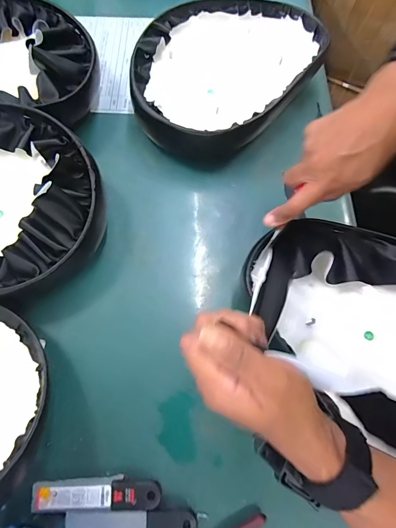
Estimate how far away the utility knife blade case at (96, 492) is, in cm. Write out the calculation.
Opposite edges: (32, 495), (162, 492)
True size ≈ 13.1 cm
Size in pixels = √((162 - 32)² + (495 - 492)²) = 130 px
Focal length ≈ 330 px
Distance from the camera = focal length × true size / size in pixels = 330 × 13.1 / 130 = 33.3 cm
